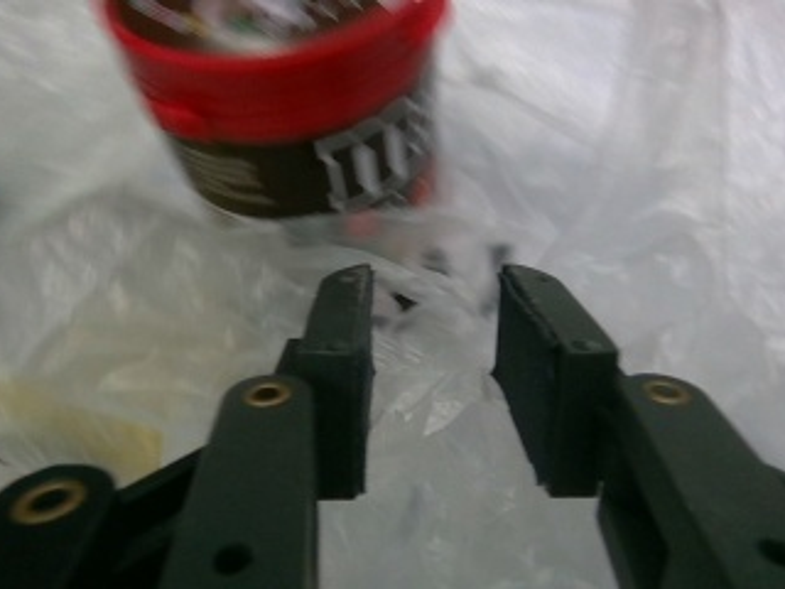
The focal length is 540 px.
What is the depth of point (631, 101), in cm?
18.1
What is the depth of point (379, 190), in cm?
11.7
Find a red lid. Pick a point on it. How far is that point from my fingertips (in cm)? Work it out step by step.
Where the fingertips would meet: at (448, 325), depth ~ 11.2 cm
Red lid: at (290, 94), depth ~ 8.9 cm
Forward = object depth - fingertip depth = 8.9 - 11.2 = -2.3 cm
Right of the fingertips ~ -2.8 cm
Down from the fingertips ~ -4.0 cm
Straight-line distance = sqrt(forward**2 + right**2 + down**2) = sqrt((-2.3)**2 + (-2.8)**2 + (-4.0)**2) = 5.4 cm
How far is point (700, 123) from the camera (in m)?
0.18
